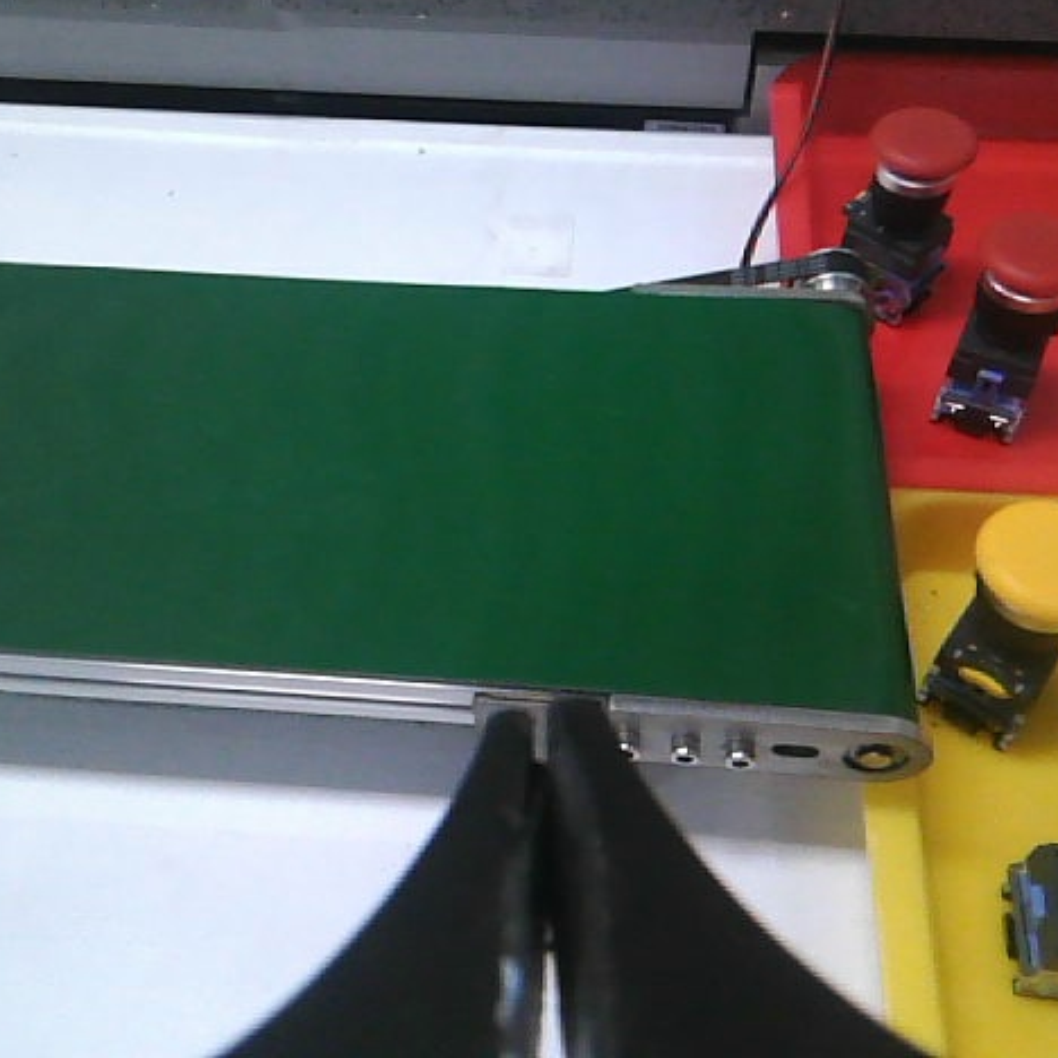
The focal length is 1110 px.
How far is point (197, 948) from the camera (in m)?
0.313
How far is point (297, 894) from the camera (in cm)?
32.2
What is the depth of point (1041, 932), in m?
0.279
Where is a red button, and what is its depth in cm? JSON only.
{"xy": [921, 143], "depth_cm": 39.9}
